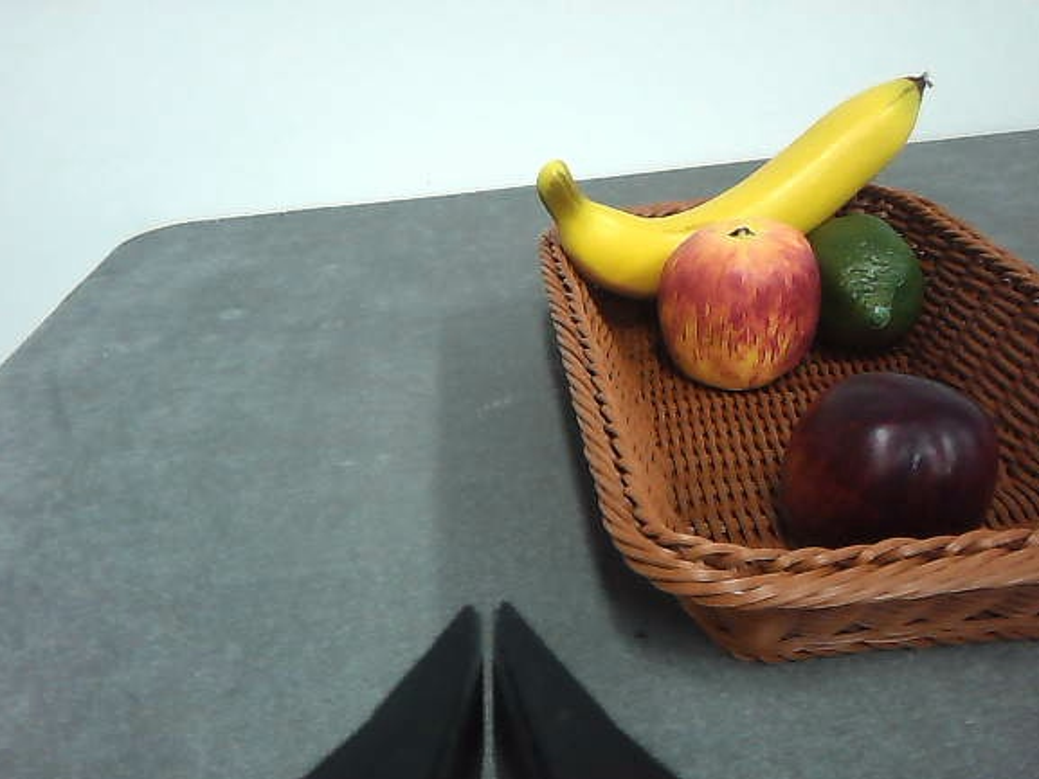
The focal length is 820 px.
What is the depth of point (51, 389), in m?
0.458
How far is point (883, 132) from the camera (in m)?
0.387
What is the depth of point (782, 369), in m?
0.360
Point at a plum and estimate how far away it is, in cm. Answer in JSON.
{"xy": [890, 459], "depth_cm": 24.5}
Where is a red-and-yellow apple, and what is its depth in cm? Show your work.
Position in the image: (740, 303)
Edges: (658, 312), (820, 299)
Apparent size = √((820 − 658)² + (312 − 299)²) = 163 px
Real size ≈ 6.7 cm
Distance = focal length × real size ÷ apparent size = 820 × 6.7 ÷ 163 = 33.7 cm
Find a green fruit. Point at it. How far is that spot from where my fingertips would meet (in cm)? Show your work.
Where the fingertips would meet: at (495, 629), depth ≈ 12.3 cm
Green fruit: at (867, 277), depth ≈ 35.7 cm
Forward = object depth − fingertip depth = 35.7 − 12.3 = 23.4 cm
Right of the fingertips ≈ 16.3 cm
Down from the fingertips ≈ -9.7 cm
Total distance = √(forward² + right² + down²) = √(23.4² + 16.3² + (-9.7)²) = 30.1 cm
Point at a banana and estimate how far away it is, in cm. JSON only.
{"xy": [749, 186], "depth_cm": 40.2}
